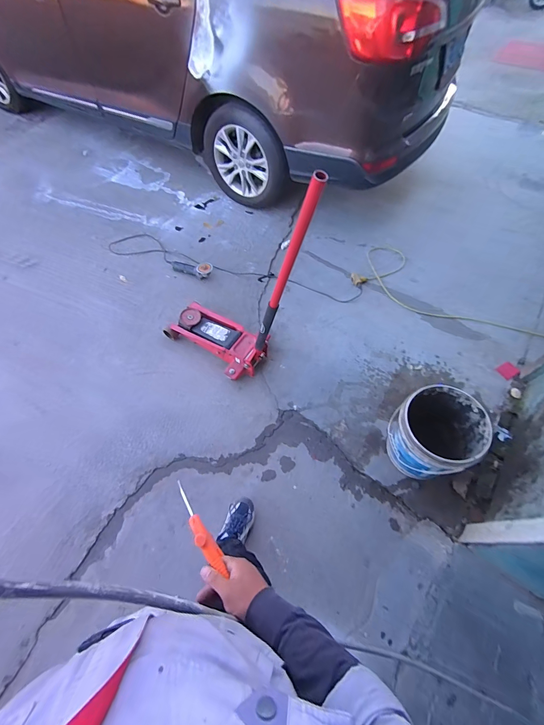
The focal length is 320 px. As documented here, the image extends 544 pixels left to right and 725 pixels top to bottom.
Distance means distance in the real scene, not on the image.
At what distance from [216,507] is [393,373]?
1080 millimetres

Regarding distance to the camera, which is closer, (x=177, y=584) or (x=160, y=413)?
(x=177, y=584)

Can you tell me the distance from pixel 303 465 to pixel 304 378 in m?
0.431

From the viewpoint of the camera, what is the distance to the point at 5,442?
1520 millimetres

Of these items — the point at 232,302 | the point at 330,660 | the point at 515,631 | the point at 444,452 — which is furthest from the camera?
the point at 232,302

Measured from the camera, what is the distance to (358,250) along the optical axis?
83.63 inches

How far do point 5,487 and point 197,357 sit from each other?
1003mm

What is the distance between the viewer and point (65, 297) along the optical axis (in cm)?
196.6

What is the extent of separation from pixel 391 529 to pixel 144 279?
75.02 inches

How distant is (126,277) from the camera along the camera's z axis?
2049 mm

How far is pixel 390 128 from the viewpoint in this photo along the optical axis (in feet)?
5.717

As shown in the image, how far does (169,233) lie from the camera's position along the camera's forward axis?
2.256 m

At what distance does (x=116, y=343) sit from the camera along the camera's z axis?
5.696 ft

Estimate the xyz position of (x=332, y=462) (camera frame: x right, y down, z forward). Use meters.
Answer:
(0.274, 0.456, 1.471)

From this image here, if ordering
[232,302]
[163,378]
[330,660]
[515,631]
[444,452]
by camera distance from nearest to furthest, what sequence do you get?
1. [330,660]
2. [515,631]
3. [444,452]
4. [163,378]
5. [232,302]

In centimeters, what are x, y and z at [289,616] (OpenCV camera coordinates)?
(2.6, 37.0, 46.9)

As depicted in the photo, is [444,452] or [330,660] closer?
[330,660]

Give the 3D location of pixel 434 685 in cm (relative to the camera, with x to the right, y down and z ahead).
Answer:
(51.8, 103.0, 102.7)

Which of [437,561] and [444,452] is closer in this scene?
[437,561]

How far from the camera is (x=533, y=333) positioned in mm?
1807

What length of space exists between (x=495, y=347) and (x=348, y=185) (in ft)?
4.162

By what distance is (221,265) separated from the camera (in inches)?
81.28

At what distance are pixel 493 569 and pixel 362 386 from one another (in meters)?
0.860
